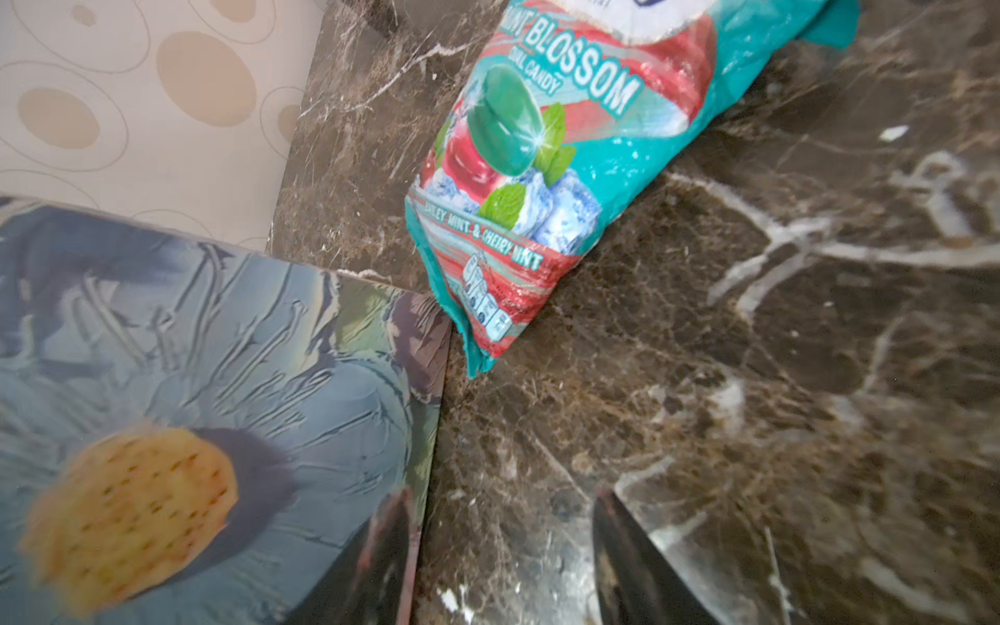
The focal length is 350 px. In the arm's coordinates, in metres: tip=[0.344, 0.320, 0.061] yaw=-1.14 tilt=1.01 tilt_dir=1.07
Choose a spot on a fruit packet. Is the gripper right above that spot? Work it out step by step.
Fruit packet: pixel (599, 83)
Where the gripper would land: (585, 484)
Error right in the picture ≈ 0.036 m
Error up in the picture ≈ 0.117 m
Picture right, in the arm's axes = (cos(yaw), sin(yaw)) = (cos(-1.14), sin(-1.14)) = (0.418, -0.909)
Picture up, in the arm's axes = (-sin(yaw), cos(yaw)) = (0.909, 0.418)
Move = error right × picture right + error up × picture up = 0.036 × (0.418, -0.909) + 0.117 × (0.909, 0.418) = (0.121, 0.016) m
New position = tip + move = (0.344, 0.320) + (0.121, 0.016) = (0.465, 0.336) m
Distance to move = √(0.121² + 0.016²) = 0.122 m
Lined up (within 0.02 m)? 0.122 ≥ 0.02, so no
